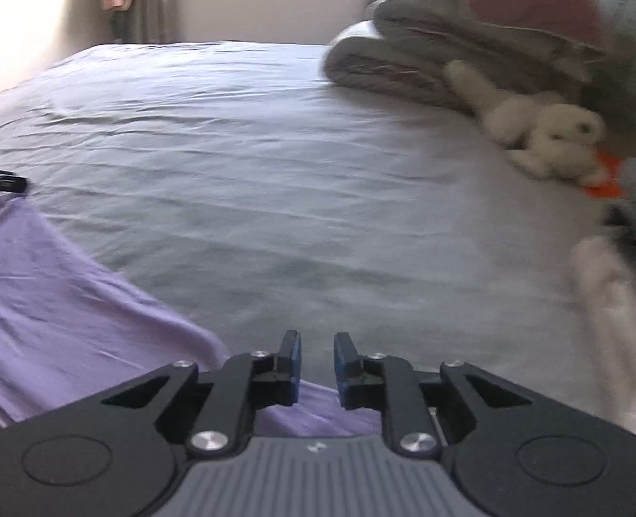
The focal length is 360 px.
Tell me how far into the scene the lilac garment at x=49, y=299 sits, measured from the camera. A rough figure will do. 200 mm
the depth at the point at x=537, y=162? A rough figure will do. 410 mm
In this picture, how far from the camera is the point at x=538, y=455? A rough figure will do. 47 mm
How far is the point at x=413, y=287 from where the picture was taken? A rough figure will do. 245 mm
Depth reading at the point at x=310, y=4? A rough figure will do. 1899 mm
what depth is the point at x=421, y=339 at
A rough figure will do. 209 mm
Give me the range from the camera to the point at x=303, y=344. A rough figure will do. 200 mm
